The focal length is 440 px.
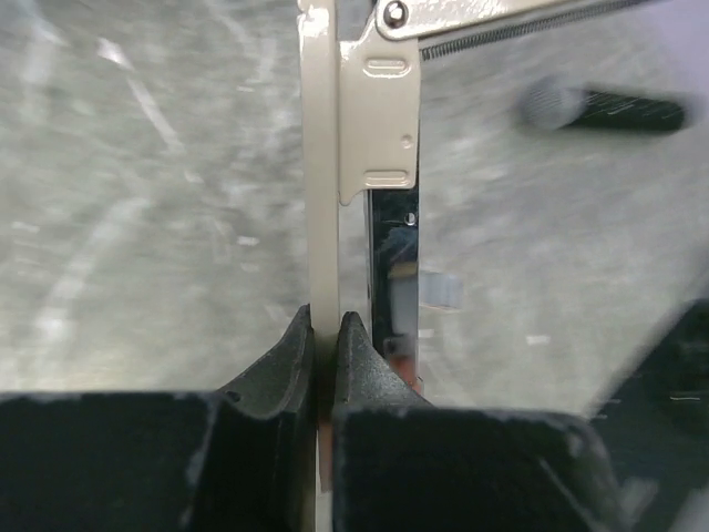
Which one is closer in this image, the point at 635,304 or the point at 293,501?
the point at 293,501

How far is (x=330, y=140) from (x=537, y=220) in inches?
13.40

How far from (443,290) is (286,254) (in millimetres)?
123

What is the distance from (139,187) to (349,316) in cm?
21.0

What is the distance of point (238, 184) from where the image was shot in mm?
305

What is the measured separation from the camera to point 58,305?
0.807 feet

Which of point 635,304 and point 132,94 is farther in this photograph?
point 635,304

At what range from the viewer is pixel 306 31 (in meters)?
0.098

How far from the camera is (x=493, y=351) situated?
0.340m

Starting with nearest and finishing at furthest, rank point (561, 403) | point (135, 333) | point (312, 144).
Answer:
point (312, 144), point (135, 333), point (561, 403)

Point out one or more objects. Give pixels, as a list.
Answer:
- spring rail (501, 33)

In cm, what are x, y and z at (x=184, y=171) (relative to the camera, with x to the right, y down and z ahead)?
(-11.5, -6.6, 29.4)

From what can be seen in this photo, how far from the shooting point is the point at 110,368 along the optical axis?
0.808 feet

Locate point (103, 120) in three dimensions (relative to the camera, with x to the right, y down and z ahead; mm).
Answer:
(-165, -98, 284)

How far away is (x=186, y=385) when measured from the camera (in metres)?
0.258

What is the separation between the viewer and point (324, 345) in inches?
4.31

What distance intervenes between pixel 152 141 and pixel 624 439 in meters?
0.432

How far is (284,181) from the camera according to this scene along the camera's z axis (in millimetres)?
318
